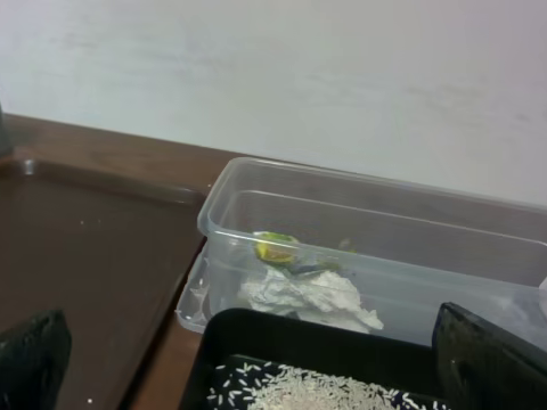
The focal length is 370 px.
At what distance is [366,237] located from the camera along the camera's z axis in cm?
37.6

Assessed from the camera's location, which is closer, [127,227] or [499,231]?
[499,231]

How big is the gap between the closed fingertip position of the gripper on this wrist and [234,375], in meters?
0.19

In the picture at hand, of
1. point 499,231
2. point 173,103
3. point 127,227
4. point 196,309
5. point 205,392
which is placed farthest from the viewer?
point 173,103

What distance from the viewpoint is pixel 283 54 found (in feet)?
1.75

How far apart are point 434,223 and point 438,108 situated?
25.4cm

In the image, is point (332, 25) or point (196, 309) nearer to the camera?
point (196, 309)

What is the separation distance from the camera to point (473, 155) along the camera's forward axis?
569 mm

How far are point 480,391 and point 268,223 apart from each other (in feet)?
0.99

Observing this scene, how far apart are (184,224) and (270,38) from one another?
0.983ft

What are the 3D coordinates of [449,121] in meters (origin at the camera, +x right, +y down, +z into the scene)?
(0.251, -0.120, 0.550)

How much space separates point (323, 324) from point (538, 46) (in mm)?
463

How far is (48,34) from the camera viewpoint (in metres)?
0.56

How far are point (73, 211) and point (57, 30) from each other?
0.34m

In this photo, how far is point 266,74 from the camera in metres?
0.55

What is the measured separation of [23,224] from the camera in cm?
37.3

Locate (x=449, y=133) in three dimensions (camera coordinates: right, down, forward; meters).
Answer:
(0.255, -0.104, 0.559)

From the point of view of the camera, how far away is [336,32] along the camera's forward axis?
0.51 metres

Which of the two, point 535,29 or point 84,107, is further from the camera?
point 84,107

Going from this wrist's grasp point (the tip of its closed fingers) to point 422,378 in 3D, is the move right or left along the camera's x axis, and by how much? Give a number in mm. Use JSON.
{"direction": "right", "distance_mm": 113}

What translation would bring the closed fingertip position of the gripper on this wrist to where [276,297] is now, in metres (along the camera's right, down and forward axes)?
(0.009, 0.036, 0.187)

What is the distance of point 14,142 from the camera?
1.784ft

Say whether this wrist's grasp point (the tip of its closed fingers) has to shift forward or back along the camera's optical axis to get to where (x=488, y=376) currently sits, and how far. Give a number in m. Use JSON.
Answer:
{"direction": "back", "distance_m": 0.021}

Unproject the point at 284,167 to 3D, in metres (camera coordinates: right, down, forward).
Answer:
(0.009, -0.035, 0.350)

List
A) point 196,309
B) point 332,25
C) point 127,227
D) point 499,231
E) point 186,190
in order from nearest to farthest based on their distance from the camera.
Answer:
point 196,309 < point 499,231 < point 127,227 < point 186,190 < point 332,25

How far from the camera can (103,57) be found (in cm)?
57.1

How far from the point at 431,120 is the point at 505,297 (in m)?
0.35
